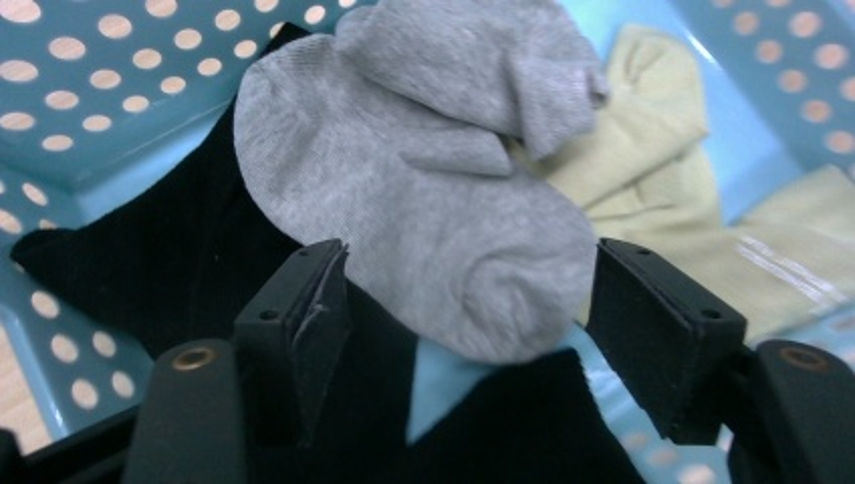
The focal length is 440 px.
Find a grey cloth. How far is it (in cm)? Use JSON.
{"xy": [376, 174], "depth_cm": 15.6}
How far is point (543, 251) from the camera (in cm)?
16.2
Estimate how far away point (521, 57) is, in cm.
15.1
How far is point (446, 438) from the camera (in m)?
0.158
